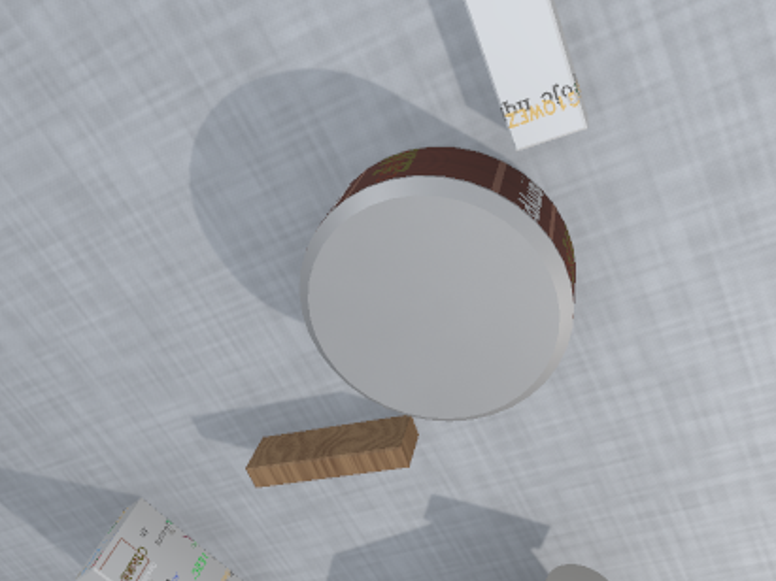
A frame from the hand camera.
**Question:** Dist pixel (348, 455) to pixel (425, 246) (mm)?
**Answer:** 100 mm

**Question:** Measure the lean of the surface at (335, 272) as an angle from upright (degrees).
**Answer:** 90 deg

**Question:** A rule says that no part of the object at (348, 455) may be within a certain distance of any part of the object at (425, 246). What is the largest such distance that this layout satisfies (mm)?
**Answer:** 23 mm

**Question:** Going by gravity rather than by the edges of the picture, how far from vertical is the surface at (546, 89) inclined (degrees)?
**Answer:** 90 deg

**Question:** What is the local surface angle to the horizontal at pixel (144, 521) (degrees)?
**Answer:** 90 deg

